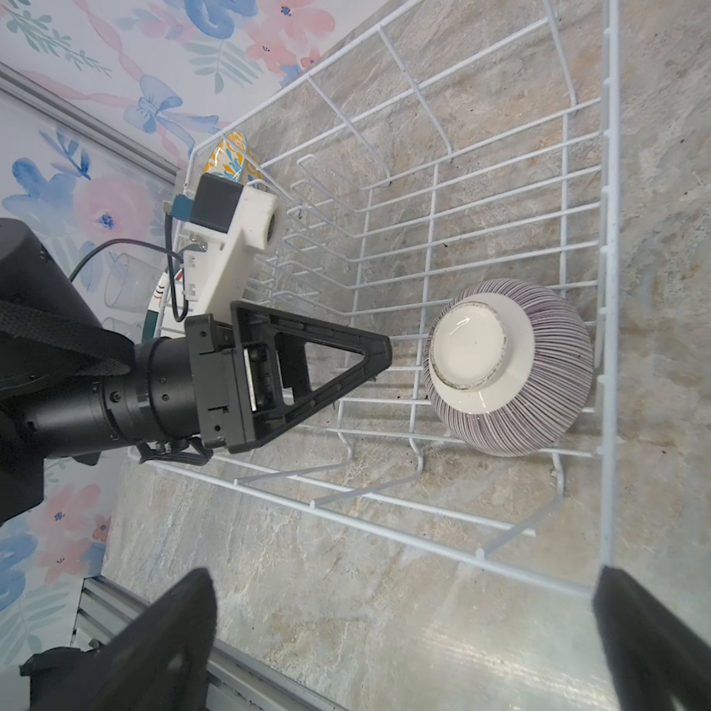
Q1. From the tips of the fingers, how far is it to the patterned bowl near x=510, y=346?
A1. About 15.4 cm.

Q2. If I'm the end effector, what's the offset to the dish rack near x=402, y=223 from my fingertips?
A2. Right by 0.2 cm, up by 2.1 cm and forward by 35.1 cm.

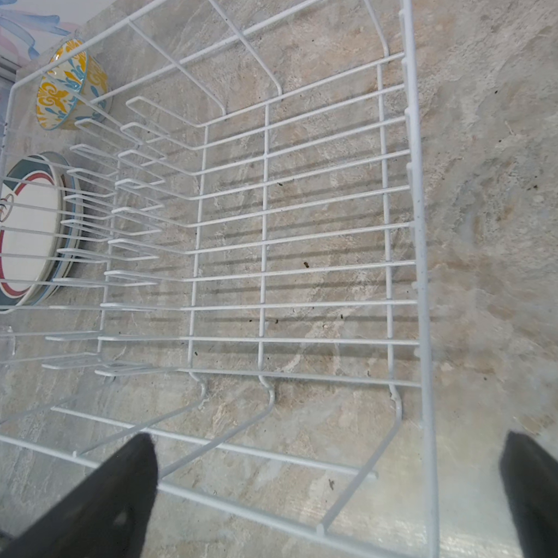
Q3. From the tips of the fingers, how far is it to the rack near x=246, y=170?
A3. About 31.6 cm.

